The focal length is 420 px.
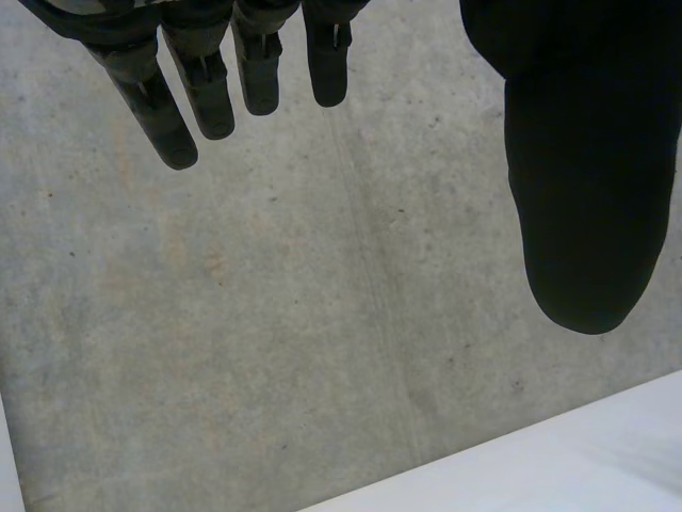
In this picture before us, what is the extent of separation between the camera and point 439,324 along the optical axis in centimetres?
72.6

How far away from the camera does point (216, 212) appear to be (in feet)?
2.175

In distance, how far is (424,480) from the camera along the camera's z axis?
0.649 meters

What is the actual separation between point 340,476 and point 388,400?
5.58 inches

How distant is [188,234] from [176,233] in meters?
0.018

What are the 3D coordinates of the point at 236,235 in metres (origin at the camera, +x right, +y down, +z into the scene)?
(-0.169, -0.039, 0.666)

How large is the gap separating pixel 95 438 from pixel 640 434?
824 mm

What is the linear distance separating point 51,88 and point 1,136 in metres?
0.100

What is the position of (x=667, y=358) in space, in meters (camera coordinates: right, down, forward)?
(0.641, 0.196, 0.816)

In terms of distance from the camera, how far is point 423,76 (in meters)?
0.755

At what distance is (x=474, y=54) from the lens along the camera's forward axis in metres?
0.780

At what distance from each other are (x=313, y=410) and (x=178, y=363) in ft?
0.733

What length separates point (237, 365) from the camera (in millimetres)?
652

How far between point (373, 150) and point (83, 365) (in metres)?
0.565

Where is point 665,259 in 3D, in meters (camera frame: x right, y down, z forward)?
(0.650, 0.000, 0.832)

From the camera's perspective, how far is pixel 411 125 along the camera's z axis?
0.743 meters

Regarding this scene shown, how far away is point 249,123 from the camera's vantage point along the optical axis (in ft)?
2.245

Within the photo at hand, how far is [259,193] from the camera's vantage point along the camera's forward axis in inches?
26.74
